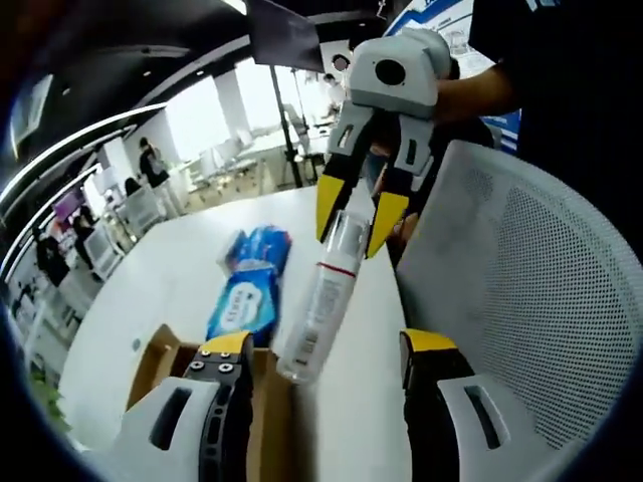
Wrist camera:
what depth is the box at pixel column 164, row 351 at Around 25.5 centimetres.
I'm wondering whether the bottle at pixel column 308, row 343 is less wide than 5 centimetres. Yes.
camera to the bottle at pixel column 308, row 343 distance pls Around 11.8 centimetres.
Kindly provide the distance between the box at pixel column 164, row 351 and the bottle at pixel column 308, row 343. Around 34.5 centimetres.
